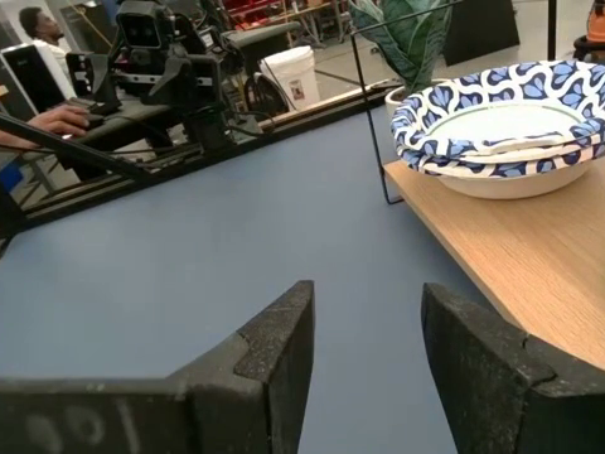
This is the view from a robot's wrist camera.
range offset point <18, 244> behind point <91, 63>: 0.165 meters
point <550, 92> distance to camera: 0.340 meters
distance camera to point <106, 178>: 0.794 meters
far object point <164, 201> vs point <536, 117>: point <164, 201>
